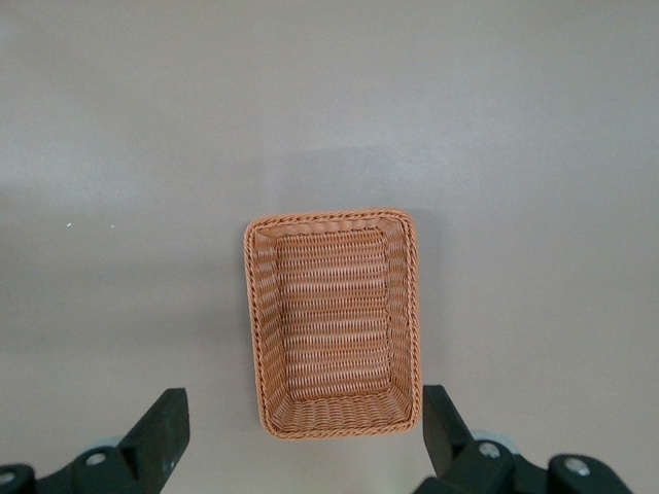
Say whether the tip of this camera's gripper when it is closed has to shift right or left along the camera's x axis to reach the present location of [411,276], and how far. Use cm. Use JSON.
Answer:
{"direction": "right", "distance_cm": 12.2}

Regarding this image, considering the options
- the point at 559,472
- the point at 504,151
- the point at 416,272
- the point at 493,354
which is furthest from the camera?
the point at 493,354

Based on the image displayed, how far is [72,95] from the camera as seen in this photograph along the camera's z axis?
59.7cm

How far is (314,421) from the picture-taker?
2.006ft

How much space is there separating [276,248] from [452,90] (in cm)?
35.4

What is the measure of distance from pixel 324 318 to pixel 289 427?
0.570ft

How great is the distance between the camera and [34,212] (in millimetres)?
621

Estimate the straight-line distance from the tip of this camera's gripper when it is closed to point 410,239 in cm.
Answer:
41.4

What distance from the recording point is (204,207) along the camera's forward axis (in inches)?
24.24

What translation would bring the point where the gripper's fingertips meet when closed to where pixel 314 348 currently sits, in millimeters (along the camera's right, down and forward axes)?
(-17, 99, 470)

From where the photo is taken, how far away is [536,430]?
65.0 centimetres

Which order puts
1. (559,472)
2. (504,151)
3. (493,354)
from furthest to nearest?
(493,354) → (504,151) → (559,472)

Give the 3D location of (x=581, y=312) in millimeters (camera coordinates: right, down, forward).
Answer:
(394, 101, 625)

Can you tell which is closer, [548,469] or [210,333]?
[548,469]

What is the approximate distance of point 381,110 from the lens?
1.943ft

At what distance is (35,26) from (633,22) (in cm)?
87.2

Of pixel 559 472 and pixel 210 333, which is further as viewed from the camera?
pixel 210 333

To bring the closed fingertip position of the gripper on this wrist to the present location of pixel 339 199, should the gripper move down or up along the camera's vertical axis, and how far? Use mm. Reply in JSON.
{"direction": "up", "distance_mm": 135}

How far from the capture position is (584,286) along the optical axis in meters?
0.62

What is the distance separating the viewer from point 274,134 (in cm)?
59.9

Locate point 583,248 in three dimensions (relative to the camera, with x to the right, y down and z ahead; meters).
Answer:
(0.389, 0.000, 0.612)

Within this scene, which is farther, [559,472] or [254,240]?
[254,240]

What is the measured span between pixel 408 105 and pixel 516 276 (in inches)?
12.26

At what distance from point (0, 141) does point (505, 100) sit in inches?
30.27

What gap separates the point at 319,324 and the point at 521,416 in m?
0.36

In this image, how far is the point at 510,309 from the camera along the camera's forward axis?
2.055 ft

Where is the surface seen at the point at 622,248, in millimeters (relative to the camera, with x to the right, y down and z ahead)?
(449, 0, 611)
